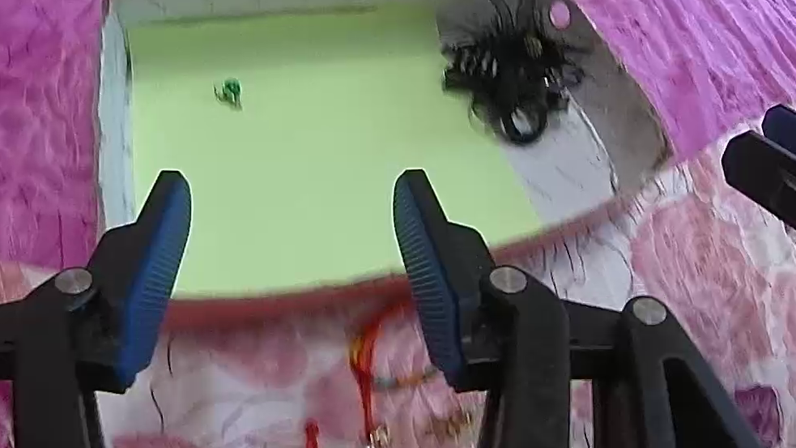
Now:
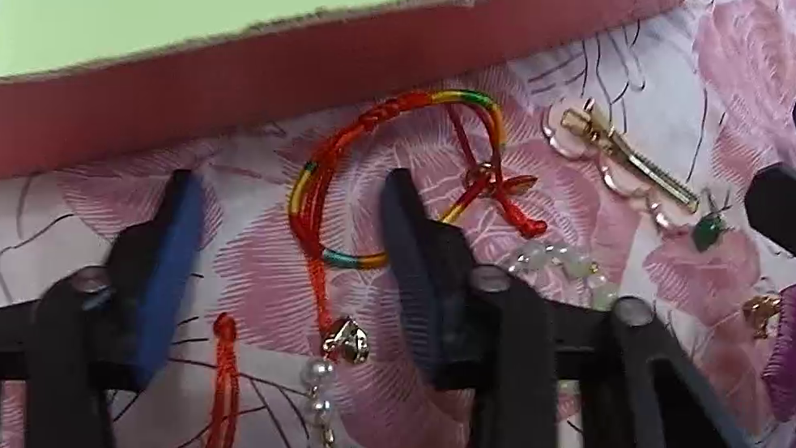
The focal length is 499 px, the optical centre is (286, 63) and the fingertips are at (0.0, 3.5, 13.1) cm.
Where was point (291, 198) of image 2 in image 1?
[352, 352]
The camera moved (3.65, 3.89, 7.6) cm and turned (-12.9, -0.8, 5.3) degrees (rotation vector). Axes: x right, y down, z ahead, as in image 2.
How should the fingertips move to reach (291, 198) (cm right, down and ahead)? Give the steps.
In image 1: (352, 352)
Lens distortion: too large to triangulate
Depth ≈ 12.1 cm
Right of the camera = (x - centre x) · depth / focal length = (291 - 286) · 12.1 / 499 = 0.1 cm
Down from the camera = (y - centre y) · depth / focal length = (198 - 63) · 12.1 / 499 = 3.3 cm
Offset = (right, down, depth) - fingertips = (0.1, 3.3, 12.1) - (0.0, 3.5, 13.1) = (0.1, -0.2, -1.0) cm
Between the fingers? yes
